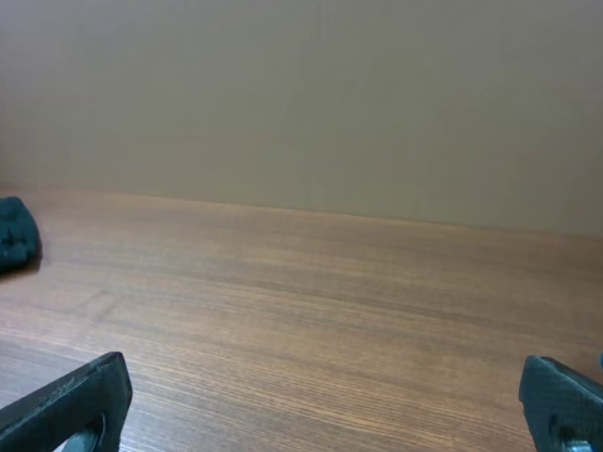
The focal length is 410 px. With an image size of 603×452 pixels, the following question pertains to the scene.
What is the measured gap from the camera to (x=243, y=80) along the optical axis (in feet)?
2.064

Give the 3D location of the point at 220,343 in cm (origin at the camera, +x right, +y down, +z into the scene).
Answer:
(-7.6, 11.2, 39.7)

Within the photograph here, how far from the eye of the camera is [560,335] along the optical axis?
370 millimetres

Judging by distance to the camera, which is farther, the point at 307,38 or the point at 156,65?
the point at 156,65

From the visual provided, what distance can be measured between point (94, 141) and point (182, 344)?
542 mm

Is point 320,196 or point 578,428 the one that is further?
point 320,196

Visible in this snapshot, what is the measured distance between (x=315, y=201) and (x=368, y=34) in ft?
0.866

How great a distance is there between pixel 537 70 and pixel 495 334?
1.096 feet

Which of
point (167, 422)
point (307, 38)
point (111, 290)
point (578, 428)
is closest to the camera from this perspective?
point (578, 428)

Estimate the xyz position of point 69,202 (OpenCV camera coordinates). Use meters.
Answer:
(-0.427, -0.043, 0.788)

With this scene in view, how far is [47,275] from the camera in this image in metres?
0.539

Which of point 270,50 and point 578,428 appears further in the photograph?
point 270,50

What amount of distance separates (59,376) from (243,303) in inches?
6.92

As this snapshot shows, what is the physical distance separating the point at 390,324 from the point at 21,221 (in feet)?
1.891

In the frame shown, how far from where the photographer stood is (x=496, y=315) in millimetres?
404

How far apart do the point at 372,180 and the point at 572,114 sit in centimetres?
27.9

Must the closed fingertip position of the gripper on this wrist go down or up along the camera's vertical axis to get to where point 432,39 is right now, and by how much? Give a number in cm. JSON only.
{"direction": "up", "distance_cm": 27.6}

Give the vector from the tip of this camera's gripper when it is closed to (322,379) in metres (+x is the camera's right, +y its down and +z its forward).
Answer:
(0.011, 0.096, 0.251)

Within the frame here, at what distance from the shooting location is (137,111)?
2.367 ft

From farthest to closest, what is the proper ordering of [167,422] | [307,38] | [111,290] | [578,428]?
[307,38], [111,290], [167,422], [578,428]

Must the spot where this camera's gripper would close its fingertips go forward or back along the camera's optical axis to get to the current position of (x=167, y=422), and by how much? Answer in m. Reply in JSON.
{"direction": "forward", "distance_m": 0.224}

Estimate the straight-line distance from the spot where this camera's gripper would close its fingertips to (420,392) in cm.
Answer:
26.6

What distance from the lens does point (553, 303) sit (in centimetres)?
41.5

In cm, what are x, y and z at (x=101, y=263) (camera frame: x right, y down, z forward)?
(-26.4, 4.9, 56.2)

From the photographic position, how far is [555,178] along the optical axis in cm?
52.7

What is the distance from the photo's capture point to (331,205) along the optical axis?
667 mm

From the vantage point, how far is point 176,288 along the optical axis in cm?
49.3
